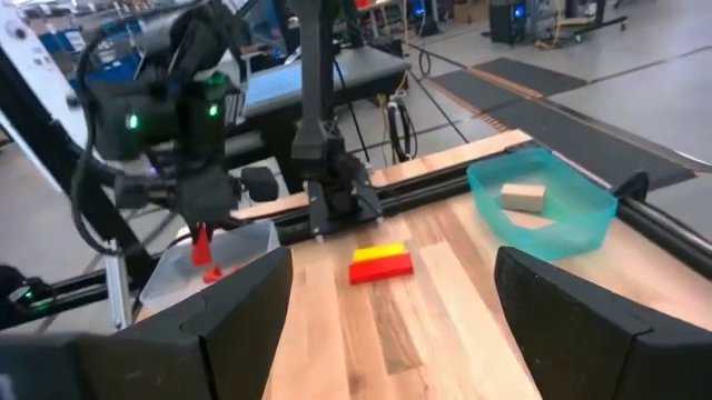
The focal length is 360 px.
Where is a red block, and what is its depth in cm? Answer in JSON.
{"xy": [382, 268], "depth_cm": 50.8}
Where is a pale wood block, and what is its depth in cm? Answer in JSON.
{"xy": [523, 196], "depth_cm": 54.7}
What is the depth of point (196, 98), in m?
0.382
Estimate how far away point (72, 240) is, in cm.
250.9
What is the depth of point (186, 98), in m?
0.378
